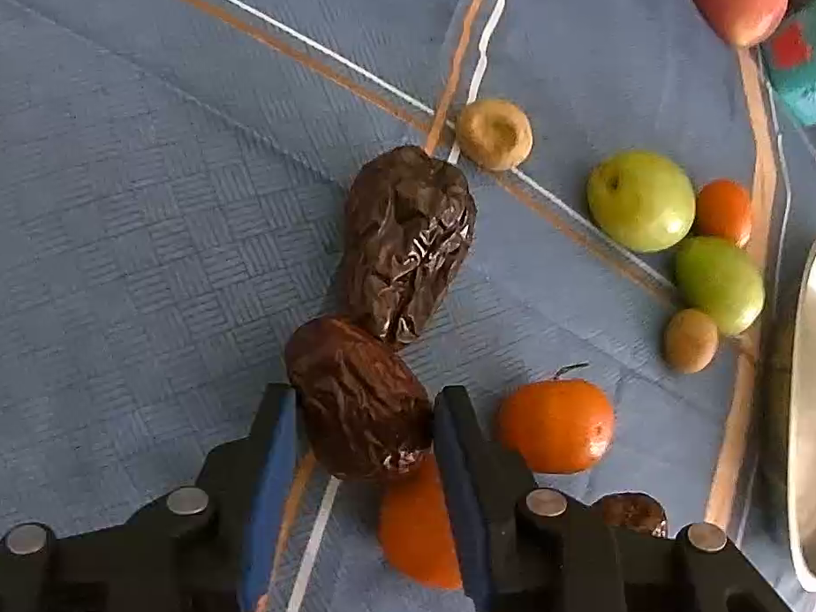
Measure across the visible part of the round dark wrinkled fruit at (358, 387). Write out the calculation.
Physical size ~ 4.0 cm
Edges: (336, 317), (387, 477)
Size in the image = sqrt((387 - 336)**2 + (477 - 317)**2) = 168 px
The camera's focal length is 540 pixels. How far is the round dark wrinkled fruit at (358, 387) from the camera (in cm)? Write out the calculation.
Distance from the camera = focal length * physical size / size in the image = 540 * 4.0 / 168 = 12.9 cm
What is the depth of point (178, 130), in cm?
14.5
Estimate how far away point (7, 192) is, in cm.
12.3
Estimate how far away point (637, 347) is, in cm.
19.6
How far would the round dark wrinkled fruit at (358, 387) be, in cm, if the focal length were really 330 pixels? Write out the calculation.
Distance from the camera = focal length * physical size / size in the image = 330 * 4.0 / 168 = 7.9 cm
